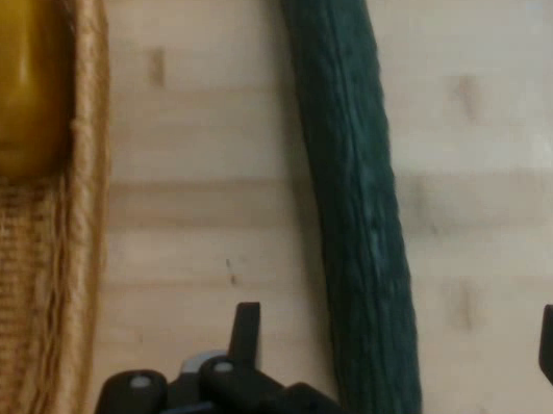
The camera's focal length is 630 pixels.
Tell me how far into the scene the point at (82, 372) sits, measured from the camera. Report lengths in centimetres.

about 22.6 centimetres

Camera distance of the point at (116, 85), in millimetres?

about 317 millimetres

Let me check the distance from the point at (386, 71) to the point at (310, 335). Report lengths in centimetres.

about 13.1 centimetres

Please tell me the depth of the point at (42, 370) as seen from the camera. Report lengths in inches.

about 11.0 inches

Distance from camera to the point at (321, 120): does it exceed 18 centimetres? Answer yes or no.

yes

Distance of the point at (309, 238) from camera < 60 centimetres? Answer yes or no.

yes

